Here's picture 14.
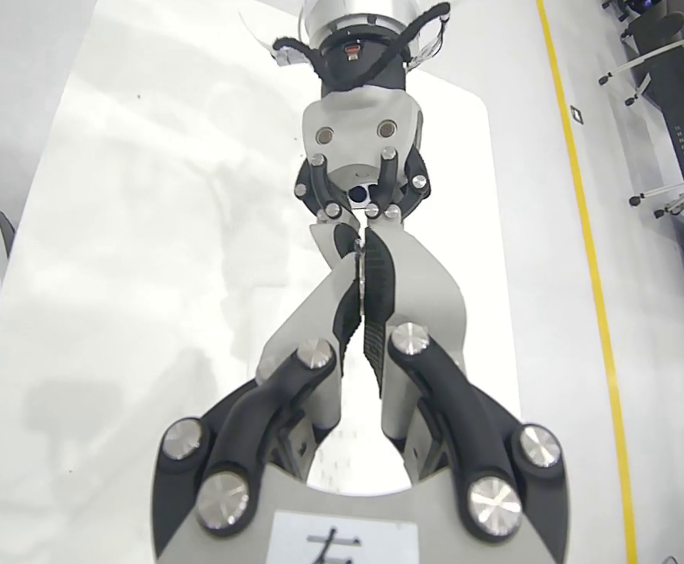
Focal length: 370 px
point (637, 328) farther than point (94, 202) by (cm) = 167
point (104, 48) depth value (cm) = 38
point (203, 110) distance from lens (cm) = 41
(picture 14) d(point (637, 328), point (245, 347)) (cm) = 243
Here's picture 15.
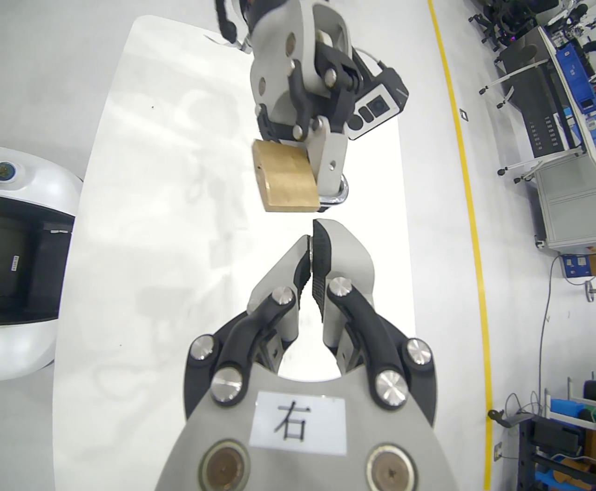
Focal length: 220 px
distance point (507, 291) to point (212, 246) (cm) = 251
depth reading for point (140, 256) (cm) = 31
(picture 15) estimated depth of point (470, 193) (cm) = 190
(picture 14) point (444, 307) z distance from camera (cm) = 9
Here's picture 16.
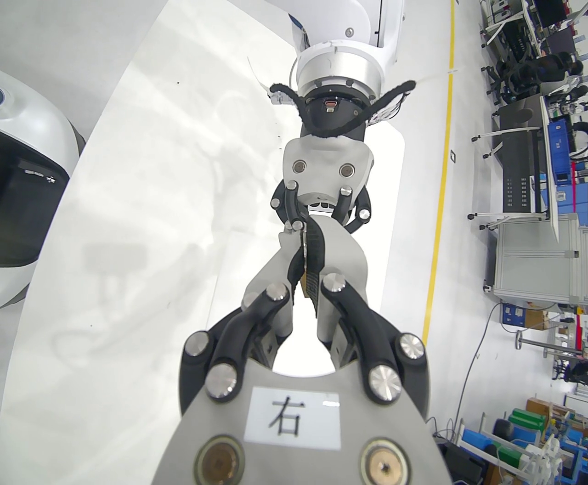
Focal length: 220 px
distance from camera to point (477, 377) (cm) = 235
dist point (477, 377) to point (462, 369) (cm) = 48
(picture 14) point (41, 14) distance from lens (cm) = 100
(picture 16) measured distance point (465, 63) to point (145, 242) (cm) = 420
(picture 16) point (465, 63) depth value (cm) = 277
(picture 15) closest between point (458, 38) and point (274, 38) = point (274, 38)
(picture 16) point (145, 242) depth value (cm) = 30
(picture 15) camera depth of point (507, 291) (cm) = 185
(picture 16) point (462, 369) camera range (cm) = 215
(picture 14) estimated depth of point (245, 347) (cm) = 38
